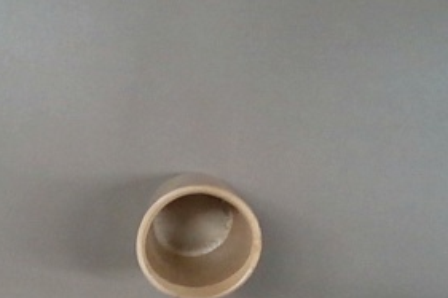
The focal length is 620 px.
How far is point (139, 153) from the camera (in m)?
0.53
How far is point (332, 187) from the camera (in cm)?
52.6
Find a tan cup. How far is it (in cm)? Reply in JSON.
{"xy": [198, 236], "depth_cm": 52.2}
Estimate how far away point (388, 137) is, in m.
0.52
